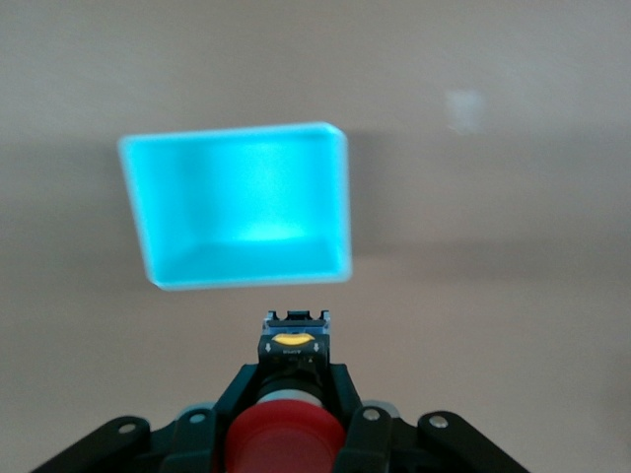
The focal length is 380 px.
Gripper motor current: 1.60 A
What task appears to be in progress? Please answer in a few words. Unclear; possibly picking or placing
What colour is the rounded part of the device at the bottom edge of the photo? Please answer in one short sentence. The rounded part is red.
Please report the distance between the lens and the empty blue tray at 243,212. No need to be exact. 334 mm
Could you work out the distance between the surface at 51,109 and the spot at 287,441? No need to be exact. 331 mm
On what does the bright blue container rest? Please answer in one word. Surface
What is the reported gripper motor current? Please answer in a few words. 1.60 A
